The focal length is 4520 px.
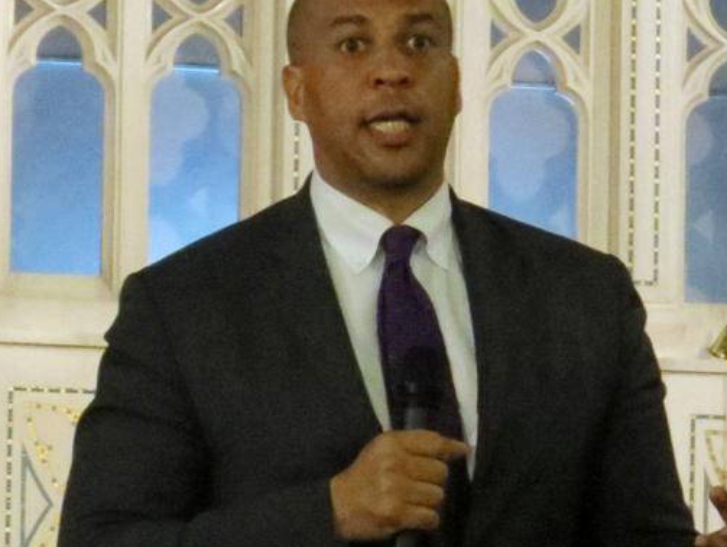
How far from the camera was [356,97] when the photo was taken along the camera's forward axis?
226 inches

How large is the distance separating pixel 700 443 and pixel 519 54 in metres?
1.65

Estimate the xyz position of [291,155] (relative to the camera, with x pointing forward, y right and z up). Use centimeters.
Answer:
(1391, -22, 36)

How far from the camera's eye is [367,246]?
5.75 m

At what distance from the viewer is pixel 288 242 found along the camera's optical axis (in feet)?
18.7

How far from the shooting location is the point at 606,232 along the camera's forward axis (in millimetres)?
14442

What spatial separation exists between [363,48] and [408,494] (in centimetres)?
121

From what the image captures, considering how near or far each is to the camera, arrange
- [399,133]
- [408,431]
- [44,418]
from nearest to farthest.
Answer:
1. [408,431]
2. [399,133]
3. [44,418]

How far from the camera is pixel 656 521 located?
555 centimetres

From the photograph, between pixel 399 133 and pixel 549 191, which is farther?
pixel 549 191

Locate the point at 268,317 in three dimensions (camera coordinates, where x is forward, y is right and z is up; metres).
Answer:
(5.54, -0.12, -0.05)

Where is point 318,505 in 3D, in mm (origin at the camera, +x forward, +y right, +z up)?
(5059, -50, -260)

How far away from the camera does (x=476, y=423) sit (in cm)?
544

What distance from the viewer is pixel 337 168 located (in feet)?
19.1

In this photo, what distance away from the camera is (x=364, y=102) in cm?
572

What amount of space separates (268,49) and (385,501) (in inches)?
370

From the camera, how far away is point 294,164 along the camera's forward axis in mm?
13915

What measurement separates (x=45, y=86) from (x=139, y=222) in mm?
683

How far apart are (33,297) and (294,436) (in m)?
8.30

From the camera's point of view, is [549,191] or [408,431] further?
[549,191]

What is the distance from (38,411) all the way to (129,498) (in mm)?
7504

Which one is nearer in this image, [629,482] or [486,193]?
[629,482]

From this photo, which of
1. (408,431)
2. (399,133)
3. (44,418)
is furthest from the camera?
(44,418)
